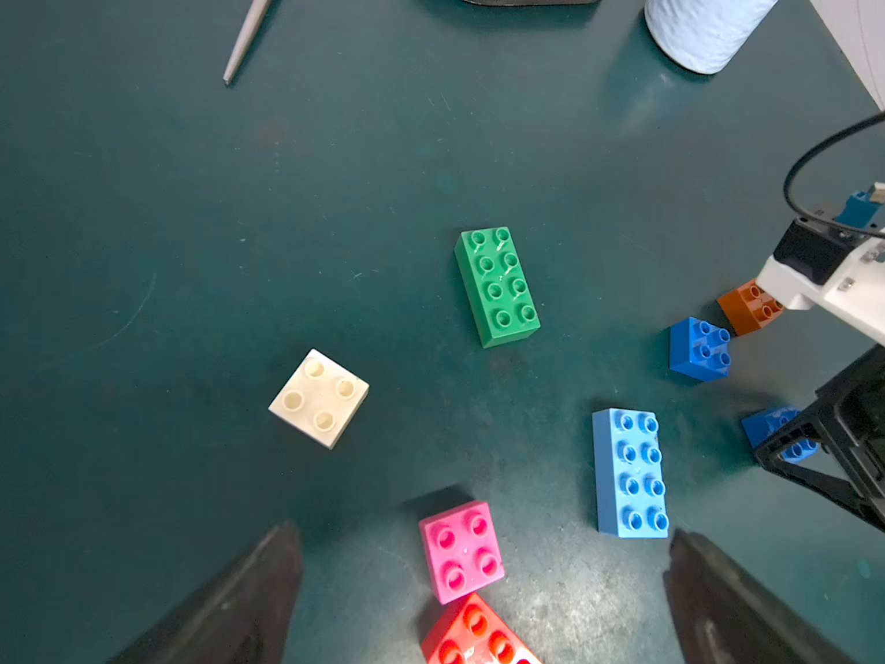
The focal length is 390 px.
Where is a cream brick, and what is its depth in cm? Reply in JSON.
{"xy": [318, 397], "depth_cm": 17.7}
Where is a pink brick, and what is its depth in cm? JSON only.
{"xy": [461, 551], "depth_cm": 17.5}
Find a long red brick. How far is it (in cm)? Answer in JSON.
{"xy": [487, 652], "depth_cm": 16.7}
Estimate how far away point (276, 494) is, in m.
0.177
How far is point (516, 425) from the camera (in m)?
0.221
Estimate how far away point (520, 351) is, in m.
0.236
